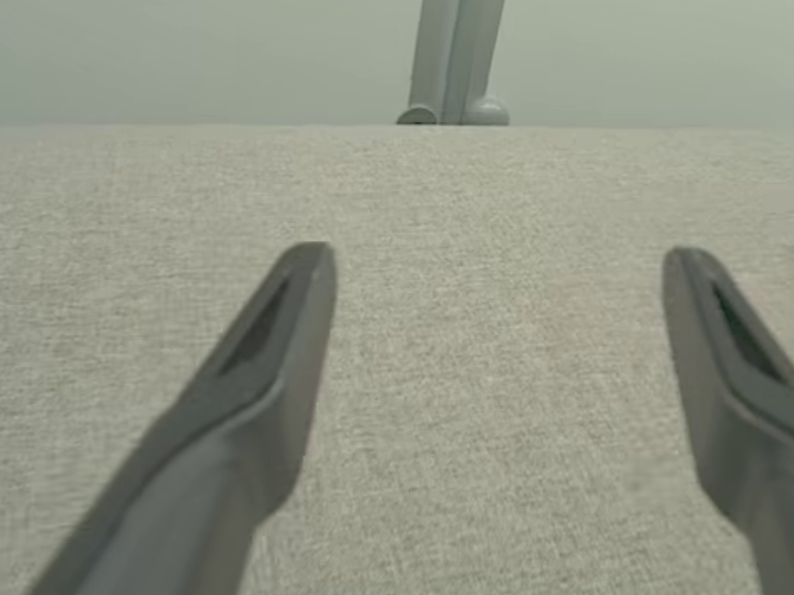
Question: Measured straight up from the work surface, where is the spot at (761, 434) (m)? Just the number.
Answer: 0.110

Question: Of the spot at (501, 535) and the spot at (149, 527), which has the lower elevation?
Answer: spot at (501, 535)

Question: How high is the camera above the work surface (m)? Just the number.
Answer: 0.164

